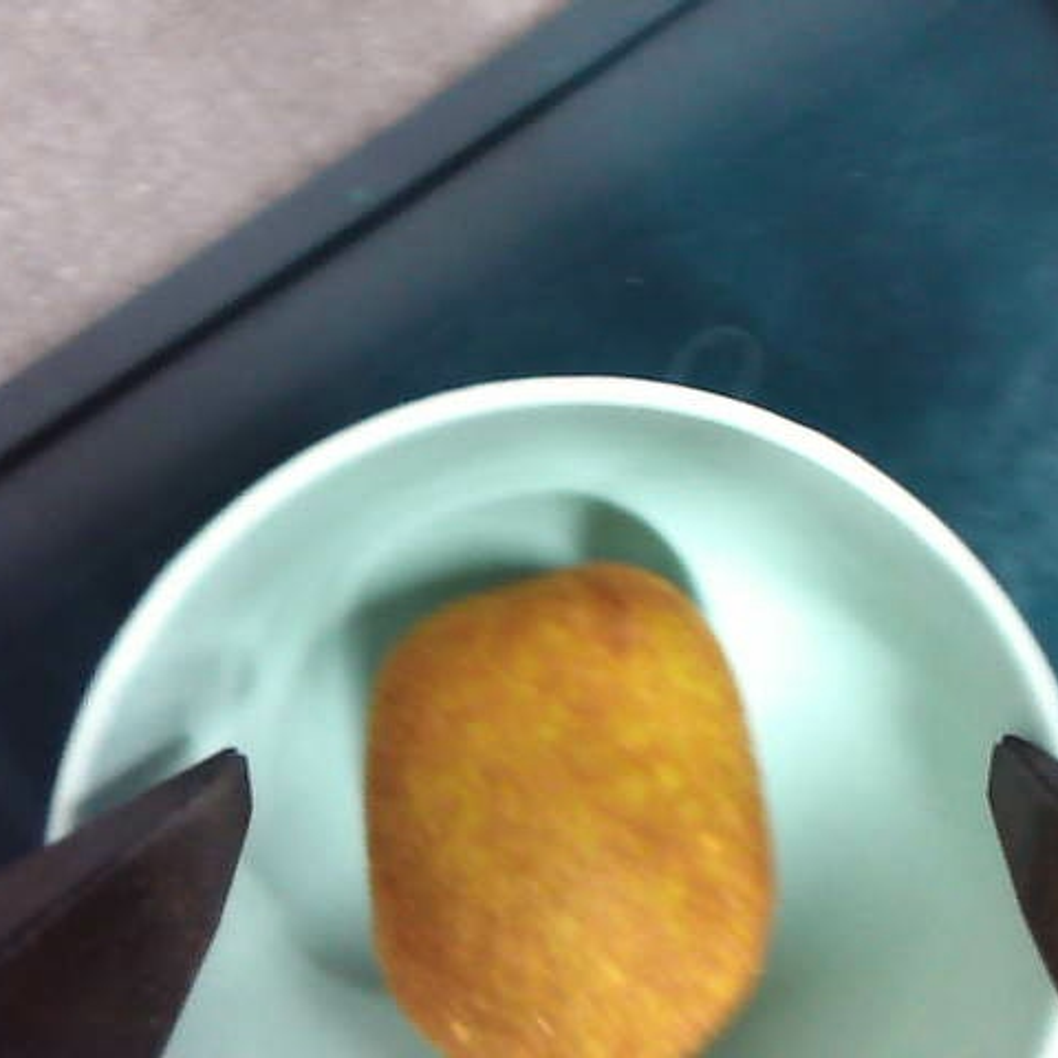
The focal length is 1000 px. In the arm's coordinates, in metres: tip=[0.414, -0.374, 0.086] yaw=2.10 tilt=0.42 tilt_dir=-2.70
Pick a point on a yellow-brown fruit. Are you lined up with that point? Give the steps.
Yellow-brown fruit: at (567, 805)
Where the gripper would land: (632, 766)
Gap right in the image ≈ -0.008 m
Gap up in the image ≈ -0.004 m
Image right, in the arm's axes = (cos(yaw), sin(yaw)) = (cos(2.10), sin(2.10)) = (-0.505, 0.863)
Image up, in the arm's axes = (-sin(yaw), cos(yaw)) = (-0.863, -0.505)
Move = gap right × image right + gap up × image up = -0.008 × (-0.505, 0.863) + (-0.004) × (-0.863, -0.505) = (0.007, -0.005) m
Goal = tip + move = (0.414, -0.374) + (0.007, -0.005) = (0.421, -0.379) m
Length of the move = √(0.007² + (-0.005)²) = 0.009 m
Lined up (within 0.02 m)? 0.009 < 0.02, so yes
